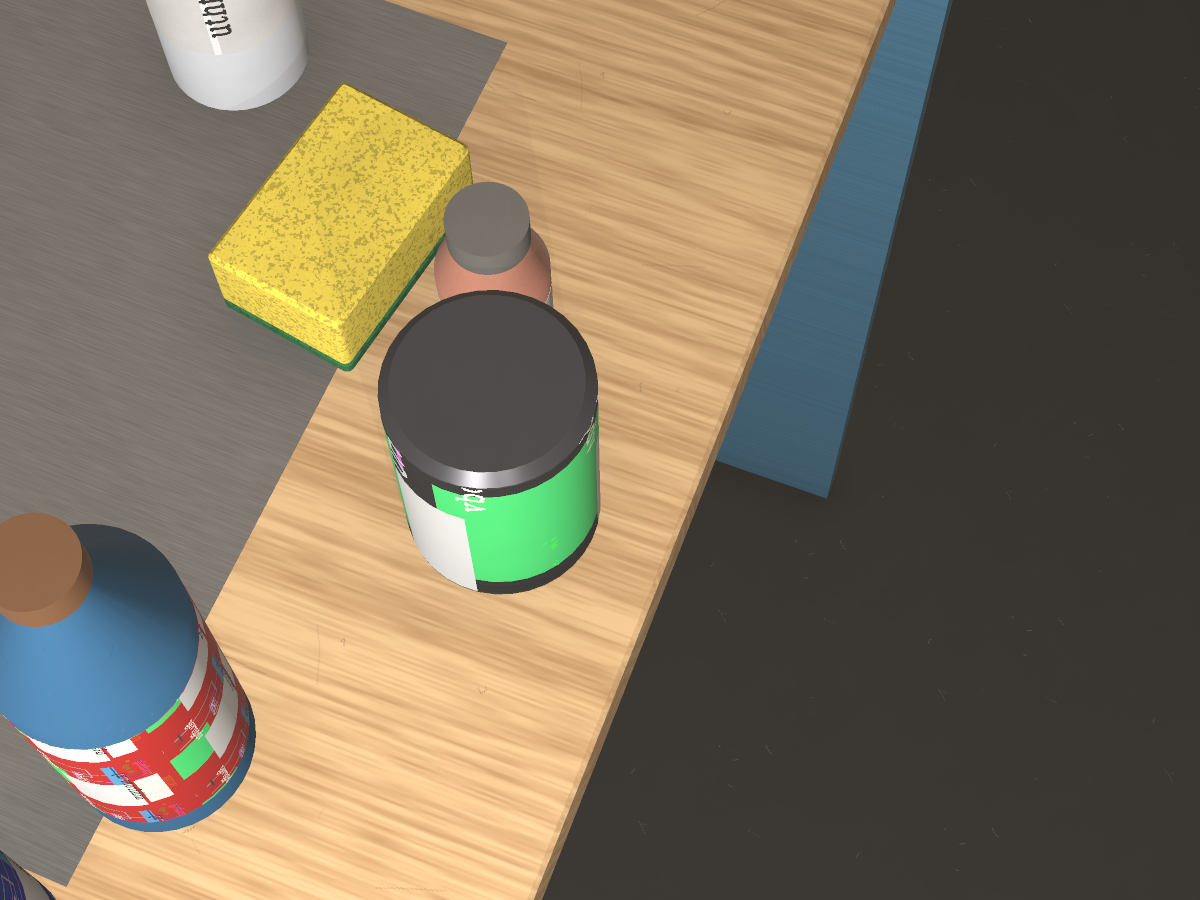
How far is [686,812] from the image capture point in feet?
5.28

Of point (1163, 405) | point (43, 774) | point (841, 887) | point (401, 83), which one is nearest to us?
point (43, 774)

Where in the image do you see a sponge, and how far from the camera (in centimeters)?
(342, 226), 77.8 centimeters

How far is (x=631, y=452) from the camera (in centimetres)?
78.3

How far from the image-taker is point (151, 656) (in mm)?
607

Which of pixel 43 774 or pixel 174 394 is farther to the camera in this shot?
pixel 174 394

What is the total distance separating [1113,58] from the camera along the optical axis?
1898 millimetres

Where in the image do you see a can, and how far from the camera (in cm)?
(494, 439), 66.5 cm

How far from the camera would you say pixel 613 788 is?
5.308ft

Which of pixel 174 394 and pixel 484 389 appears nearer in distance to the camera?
pixel 484 389

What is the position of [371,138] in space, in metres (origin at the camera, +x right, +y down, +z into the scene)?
(-0.090, -0.123, 0.795)

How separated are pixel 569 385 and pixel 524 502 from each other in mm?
42

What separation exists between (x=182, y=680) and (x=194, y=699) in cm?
1.9

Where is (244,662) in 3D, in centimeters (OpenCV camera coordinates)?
(-13.2, 7.9, 75.0)

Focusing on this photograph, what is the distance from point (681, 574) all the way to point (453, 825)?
975mm

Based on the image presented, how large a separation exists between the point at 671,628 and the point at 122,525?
94.0cm

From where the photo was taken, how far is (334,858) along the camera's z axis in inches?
28.34

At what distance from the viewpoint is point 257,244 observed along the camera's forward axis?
776 millimetres

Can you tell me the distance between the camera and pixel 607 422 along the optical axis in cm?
78.8
